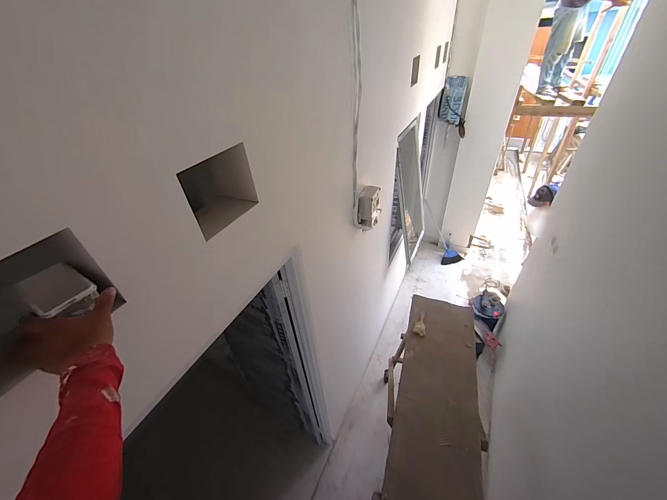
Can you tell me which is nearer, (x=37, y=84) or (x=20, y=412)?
(x=37, y=84)

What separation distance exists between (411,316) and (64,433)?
1.758 m

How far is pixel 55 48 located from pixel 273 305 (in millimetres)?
1014

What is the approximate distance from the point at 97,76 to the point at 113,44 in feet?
0.195

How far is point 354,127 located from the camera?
126.9cm

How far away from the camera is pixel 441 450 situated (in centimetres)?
126.8

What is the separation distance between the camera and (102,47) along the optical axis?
436 millimetres

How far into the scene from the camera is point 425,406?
4.643ft

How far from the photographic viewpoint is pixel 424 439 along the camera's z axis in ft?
4.293

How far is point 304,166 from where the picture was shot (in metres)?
1.294

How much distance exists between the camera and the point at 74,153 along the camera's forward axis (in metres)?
0.430

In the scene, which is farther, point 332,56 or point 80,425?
point 332,56

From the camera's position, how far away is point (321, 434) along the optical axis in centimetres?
222.2

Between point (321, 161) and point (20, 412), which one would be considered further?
point (321, 161)

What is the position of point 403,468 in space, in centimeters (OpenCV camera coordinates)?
(30.5, 95.5, 123.1)

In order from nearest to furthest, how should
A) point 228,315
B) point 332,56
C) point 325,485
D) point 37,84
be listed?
1. point 37,84
2. point 228,315
3. point 332,56
4. point 325,485

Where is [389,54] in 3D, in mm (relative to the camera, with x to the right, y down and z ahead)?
(340, -1184, 1696)

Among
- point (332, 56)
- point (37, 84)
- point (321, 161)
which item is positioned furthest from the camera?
point (321, 161)

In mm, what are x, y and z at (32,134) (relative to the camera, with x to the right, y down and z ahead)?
(-403, -155, 377)

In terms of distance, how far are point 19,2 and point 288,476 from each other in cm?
256.6

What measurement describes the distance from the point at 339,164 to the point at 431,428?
1336 mm

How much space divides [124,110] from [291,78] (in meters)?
0.737

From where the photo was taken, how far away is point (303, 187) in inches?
53.11
